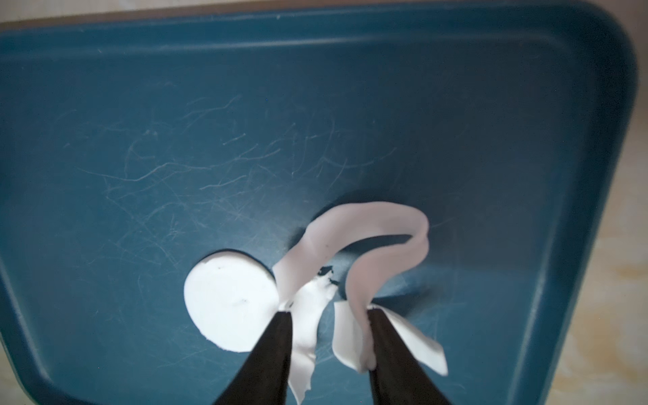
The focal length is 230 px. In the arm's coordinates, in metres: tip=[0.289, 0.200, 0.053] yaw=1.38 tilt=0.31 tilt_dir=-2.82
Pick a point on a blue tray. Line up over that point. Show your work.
Blue tray: at (185, 134)
Where the gripper would land: (336, 283)
Gap right in the image ≈ -0.085 m
Gap up in the image ≈ 0.076 m
Image right, in the arm's axes = (cos(yaw), sin(yaw)) = (cos(1.38), sin(1.38)) = (0.190, 0.982)
Image up, in the arm's axes = (-sin(yaw), cos(yaw)) = (-0.982, 0.190)
Move = gap right × image right + gap up × image up = -0.085 × (0.190, 0.982) + 0.076 × (-0.982, 0.190) = (-0.091, -0.069) m
Target = tip + move = (0.289, 0.200) + (-0.091, -0.069) = (0.198, 0.131) m
Length of the move = √((-0.091)² + (-0.069)²) = 0.114 m
Lined up already (within 0.02 m)? 0.114 ≥ 0.02, so no
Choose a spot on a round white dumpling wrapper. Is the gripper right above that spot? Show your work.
Round white dumpling wrapper: at (230, 287)
Where the gripper would land: (336, 283)
Gap right in the image ≈ -0.065 m
Gap up in the image ≈ -0.007 m
Image right, in the arm's axes = (cos(yaw), sin(yaw)) = (cos(1.38), sin(1.38)) = (0.190, 0.982)
Image up, in the arm's axes = (-sin(yaw), cos(yaw)) = (-0.982, 0.190)
Move = gap right × image right + gap up × image up = -0.065 × (0.190, 0.982) + (-0.007) × (-0.982, 0.190) = (-0.005, -0.065) m
Target = tip + move = (0.289, 0.200) + (-0.005, -0.065) = (0.284, 0.135) m
Length of the move = √((-0.005)² + (-0.065)²) = 0.065 m
Lined up (within 0.02 m)? 0.065 ≥ 0.02, so no
